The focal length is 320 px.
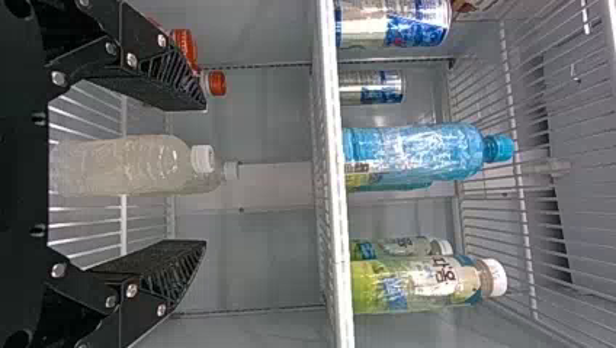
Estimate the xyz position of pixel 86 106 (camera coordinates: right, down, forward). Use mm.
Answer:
(-273, -80, 376)

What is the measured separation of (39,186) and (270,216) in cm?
54.6

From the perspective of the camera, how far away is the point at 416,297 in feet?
1.05

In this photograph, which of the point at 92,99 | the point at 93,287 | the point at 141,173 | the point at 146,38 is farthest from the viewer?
the point at 92,99

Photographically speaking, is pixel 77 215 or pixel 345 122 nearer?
pixel 77 215

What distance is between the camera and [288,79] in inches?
25.13

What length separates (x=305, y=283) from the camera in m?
0.61

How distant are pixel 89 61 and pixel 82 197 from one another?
323 millimetres

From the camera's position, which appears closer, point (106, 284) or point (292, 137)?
point (106, 284)

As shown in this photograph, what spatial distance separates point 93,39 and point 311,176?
51.8 cm

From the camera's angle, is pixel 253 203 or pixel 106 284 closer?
pixel 106 284

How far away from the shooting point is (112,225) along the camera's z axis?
41.7cm

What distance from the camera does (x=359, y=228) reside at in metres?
0.63

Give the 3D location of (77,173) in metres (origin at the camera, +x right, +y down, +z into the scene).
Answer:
(-0.233, 0.001, 0.310)

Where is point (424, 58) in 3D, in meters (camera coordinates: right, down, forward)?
(0.219, -0.224, 0.615)

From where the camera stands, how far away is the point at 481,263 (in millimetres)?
340

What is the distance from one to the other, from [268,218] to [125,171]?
339mm

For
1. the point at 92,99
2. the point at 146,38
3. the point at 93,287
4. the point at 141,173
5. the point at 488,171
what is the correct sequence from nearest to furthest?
the point at 93,287 < the point at 146,38 < the point at 141,173 < the point at 92,99 < the point at 488,171

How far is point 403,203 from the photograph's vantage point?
63.9cm

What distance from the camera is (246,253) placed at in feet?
2.04

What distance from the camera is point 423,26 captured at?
0.34 metres

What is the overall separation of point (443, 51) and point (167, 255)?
0.61 metres

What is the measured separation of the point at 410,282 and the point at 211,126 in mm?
482
